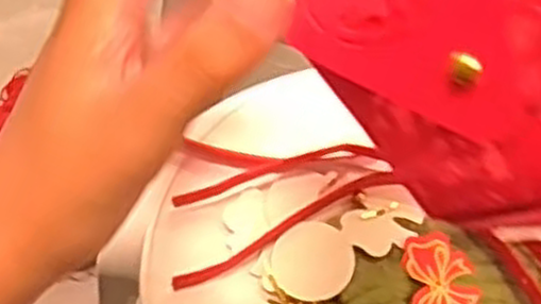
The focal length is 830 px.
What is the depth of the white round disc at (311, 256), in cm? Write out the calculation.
Edge pixels: (268, 263), (355, 263)
True span ≈ 4.6 cm
Span in pixels = 355 - 268 = 87 px
Depth = focal length · true span / span in pixels = 830 · 4.6 / 87 = 43.9 cm
